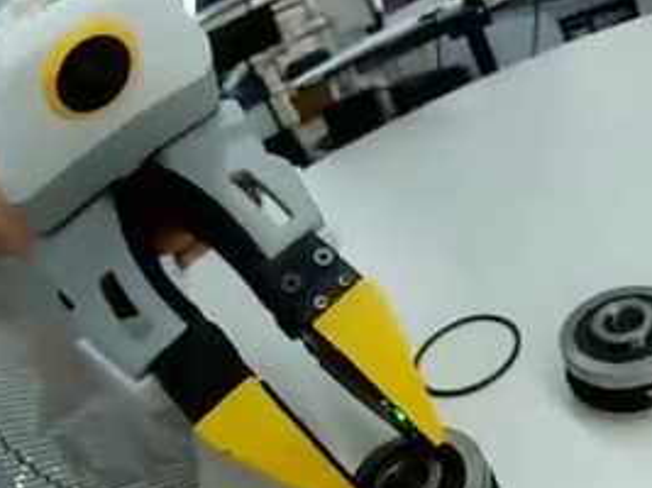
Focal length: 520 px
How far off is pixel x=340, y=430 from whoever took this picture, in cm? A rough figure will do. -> Somewhere near 19 cm.
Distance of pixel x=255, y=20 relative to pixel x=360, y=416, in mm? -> Roughly 3669 mm in a straight line.
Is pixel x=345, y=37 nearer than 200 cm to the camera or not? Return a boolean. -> false
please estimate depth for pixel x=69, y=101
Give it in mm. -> Looks like 125 mm.
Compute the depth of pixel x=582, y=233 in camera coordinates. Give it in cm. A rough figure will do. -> Maybe 22 cm.
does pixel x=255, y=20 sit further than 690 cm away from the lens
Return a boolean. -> false
